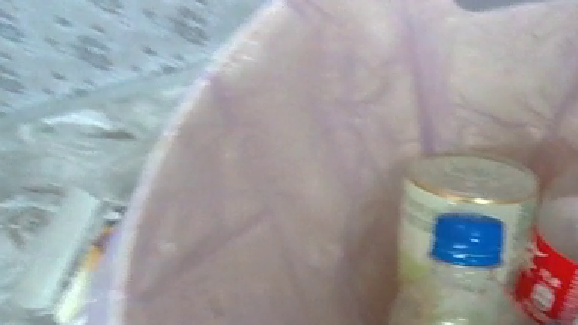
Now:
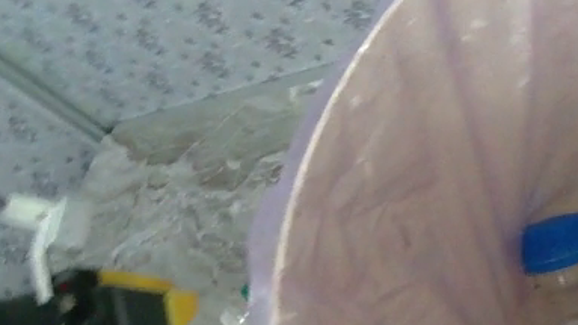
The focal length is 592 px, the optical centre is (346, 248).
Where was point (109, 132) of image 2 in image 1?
out of view
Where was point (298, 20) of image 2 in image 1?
[21, 55]
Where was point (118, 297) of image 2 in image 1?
out of view
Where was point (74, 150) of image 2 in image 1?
out of view
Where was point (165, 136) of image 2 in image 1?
out of view
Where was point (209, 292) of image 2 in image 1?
out of view
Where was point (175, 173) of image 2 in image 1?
out of view
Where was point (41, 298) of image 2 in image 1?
out of view
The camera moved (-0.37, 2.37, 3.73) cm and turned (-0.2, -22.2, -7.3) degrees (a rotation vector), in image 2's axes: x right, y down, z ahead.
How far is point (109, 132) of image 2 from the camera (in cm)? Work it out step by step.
In image 1: out of view, so can't triangulate
Estimated depth ≈ 97.6 cm
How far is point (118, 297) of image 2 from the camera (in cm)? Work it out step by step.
In image 1: out of view, so can't triangulate
Estimated depth ≈ 40.5 cm
